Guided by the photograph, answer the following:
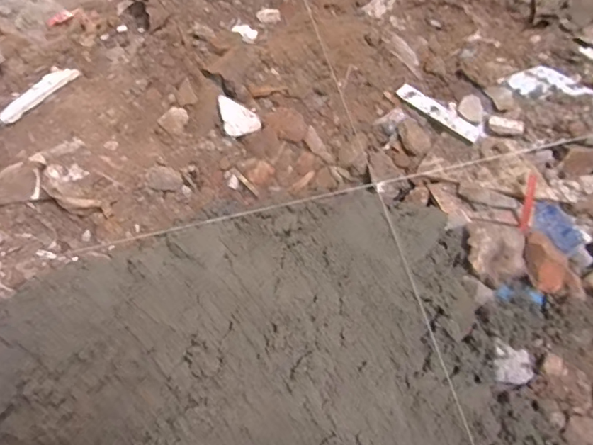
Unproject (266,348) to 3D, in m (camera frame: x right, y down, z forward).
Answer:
(-0.032, 0.134, 0.494)

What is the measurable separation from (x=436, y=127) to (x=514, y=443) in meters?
0.399

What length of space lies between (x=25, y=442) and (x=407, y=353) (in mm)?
393

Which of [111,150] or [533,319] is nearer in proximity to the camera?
[533,319]

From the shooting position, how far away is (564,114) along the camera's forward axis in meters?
0.640

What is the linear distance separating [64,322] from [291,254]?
0.864ft

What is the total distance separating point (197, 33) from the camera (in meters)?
0.714

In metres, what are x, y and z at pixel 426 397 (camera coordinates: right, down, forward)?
(0.134, 0.180, 0.477)

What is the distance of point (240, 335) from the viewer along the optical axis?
1.647 feet

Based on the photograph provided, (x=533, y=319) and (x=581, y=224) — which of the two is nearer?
(x=533, y=319)

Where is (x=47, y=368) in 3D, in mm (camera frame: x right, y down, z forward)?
(-265, 156, 494)

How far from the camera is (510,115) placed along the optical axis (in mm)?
636

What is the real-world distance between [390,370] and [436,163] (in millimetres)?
284

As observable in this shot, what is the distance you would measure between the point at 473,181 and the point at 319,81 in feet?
0.878

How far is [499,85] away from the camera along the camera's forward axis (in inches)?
25.93

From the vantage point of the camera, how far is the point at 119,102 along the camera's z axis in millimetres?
664

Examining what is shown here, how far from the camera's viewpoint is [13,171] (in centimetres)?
60.6

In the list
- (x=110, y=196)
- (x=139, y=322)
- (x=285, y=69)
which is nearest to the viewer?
(x=139, y=322)

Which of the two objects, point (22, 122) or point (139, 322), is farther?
point (22, 122)

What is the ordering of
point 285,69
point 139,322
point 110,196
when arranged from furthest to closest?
point 285,69
point 110,196
point 139,322

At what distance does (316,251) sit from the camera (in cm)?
53.9

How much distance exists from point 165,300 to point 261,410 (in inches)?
6.27

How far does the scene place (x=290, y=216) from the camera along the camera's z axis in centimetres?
56.3
